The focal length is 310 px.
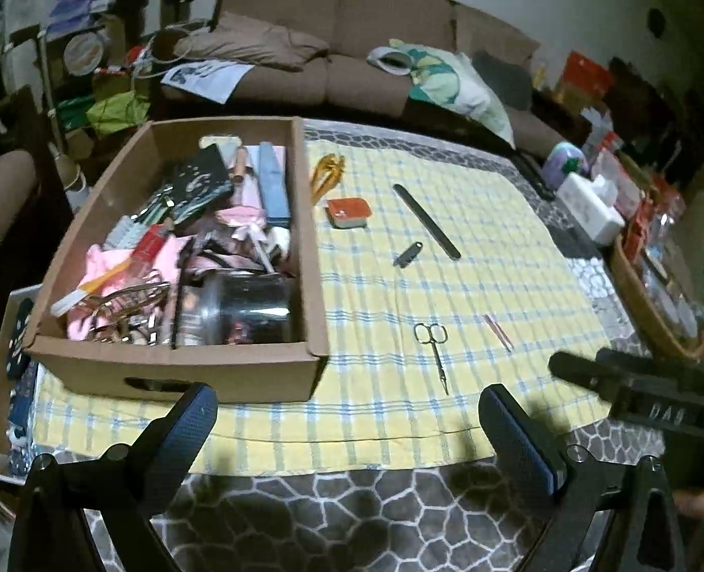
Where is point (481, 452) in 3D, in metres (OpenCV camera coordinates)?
(0.122, 0.155, 0.248)

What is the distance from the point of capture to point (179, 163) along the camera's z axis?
0.40 meters

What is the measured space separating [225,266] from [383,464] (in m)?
0.20

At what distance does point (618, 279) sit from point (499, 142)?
86.8cm

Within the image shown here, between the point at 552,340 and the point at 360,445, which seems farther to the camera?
the point at 552,340

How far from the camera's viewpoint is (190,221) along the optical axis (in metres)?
0.29

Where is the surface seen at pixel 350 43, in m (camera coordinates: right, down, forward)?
(0.001, -1.190, 1.212)

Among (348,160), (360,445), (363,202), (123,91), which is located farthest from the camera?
(123,91)

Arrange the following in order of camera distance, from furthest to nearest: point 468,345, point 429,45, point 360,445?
point 429,45 → point 468,345 → point 360,445

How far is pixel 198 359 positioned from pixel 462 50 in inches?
70.92

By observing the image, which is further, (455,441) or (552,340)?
(552,340)

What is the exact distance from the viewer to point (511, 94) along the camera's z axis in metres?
1.30

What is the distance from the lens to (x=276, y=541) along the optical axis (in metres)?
0.17

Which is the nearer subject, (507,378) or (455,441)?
(455,441)

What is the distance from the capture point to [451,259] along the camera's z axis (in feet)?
1.34

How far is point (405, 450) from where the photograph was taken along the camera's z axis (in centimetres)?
23.9

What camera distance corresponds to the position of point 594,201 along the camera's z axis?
1.739 feet

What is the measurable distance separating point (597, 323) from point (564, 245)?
0.19 meters

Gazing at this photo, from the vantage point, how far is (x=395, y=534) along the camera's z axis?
19.2 cm

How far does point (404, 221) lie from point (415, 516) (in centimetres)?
36.7

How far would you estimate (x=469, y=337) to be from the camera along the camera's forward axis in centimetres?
33.4

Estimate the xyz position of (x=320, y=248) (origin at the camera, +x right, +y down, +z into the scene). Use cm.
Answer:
(-3.6, -4.4, 36.4)

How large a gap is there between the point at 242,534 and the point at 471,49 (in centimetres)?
191.1
